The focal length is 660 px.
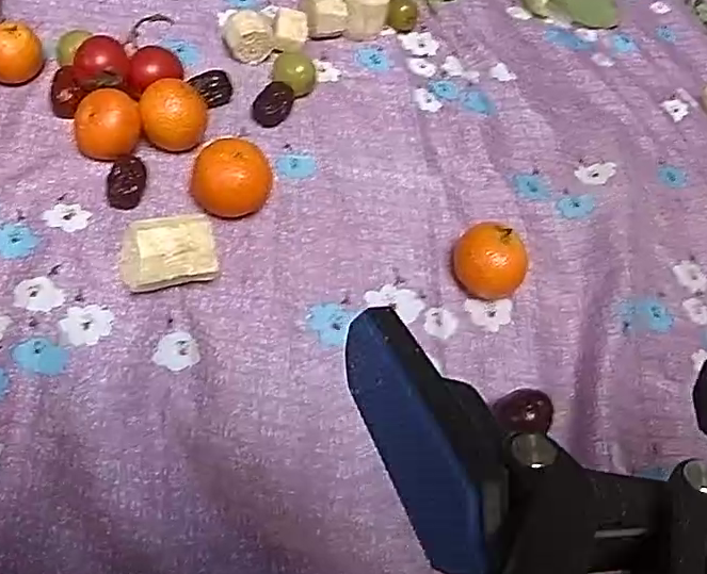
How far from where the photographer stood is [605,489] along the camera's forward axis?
88 mm

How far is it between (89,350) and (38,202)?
8.2 cm

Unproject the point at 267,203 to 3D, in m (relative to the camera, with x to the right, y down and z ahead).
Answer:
(-0.041, -0.039, 0.307)

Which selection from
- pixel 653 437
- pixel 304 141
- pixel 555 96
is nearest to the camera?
pixel 653 437

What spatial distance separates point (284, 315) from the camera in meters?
0.276

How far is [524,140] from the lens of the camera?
0.397 meters

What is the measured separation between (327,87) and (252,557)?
0.262 m

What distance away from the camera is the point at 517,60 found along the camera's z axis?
449mm

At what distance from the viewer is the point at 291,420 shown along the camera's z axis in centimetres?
25.3

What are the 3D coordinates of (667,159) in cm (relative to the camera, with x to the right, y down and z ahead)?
(23.2, -7.4, 43.1)

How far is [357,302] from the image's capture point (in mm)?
293

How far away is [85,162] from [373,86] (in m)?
0.181

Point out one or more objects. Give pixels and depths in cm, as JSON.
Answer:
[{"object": "purple floral cloth", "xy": [117, 559], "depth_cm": 19.9}, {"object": "dark plum", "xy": [525, 409], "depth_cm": 26.0}]

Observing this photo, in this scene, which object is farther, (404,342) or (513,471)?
(404,342)

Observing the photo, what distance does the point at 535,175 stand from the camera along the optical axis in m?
0.380

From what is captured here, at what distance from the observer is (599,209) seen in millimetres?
363

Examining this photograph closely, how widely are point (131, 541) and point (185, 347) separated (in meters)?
0.080
